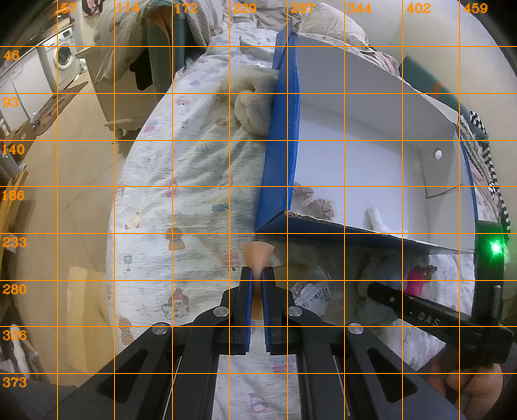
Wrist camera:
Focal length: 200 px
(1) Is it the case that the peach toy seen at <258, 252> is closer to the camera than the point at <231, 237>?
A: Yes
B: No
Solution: A
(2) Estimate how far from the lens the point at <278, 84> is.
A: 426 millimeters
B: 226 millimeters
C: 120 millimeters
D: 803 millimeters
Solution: B
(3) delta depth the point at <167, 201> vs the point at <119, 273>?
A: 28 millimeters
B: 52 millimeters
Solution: B
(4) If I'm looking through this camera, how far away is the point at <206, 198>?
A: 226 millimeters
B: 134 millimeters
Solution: A
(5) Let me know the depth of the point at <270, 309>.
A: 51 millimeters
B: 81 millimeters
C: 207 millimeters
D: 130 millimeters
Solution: B
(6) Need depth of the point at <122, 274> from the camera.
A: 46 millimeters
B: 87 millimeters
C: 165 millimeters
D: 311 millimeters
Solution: C
